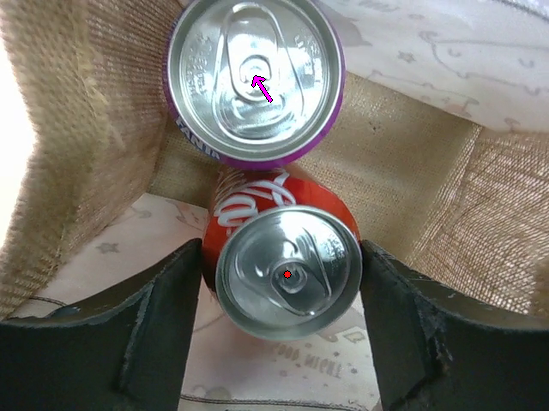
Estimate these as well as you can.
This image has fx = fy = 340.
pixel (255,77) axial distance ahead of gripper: 1.1 centimeters
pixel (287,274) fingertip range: 3.8 centimeters
